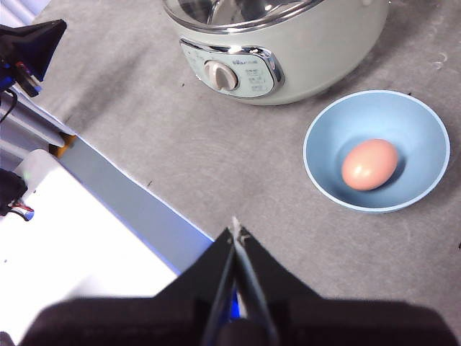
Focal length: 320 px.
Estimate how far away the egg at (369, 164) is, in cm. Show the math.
True size ≈ 4.9 cm
Opposite edges: (369, 139), (369, 189)
Size in the image = 189 − 139 = 50 px
Distance = focal length × true size / size in the image = 320 × 4.9 / 50 = 31.4 cm
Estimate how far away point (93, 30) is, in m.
0.626
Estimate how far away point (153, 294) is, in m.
0.378
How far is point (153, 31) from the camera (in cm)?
56.1
